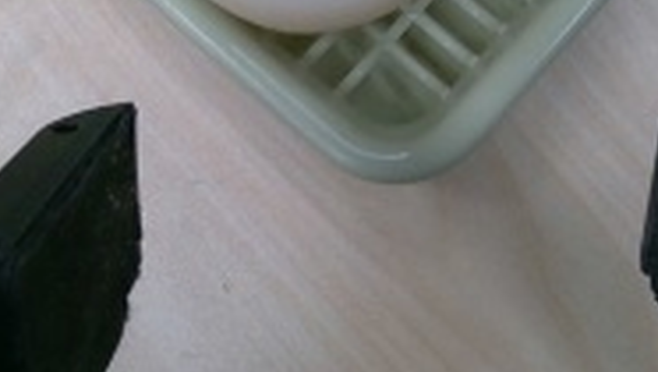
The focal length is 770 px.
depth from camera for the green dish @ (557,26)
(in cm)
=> 14.3 cm.
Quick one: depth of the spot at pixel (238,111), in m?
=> 0.180 m.
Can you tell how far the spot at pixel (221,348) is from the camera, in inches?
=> 7.4 in.
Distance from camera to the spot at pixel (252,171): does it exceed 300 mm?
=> No.
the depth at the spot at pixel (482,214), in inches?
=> 7.0 in.
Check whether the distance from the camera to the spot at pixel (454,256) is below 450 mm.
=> Yes.
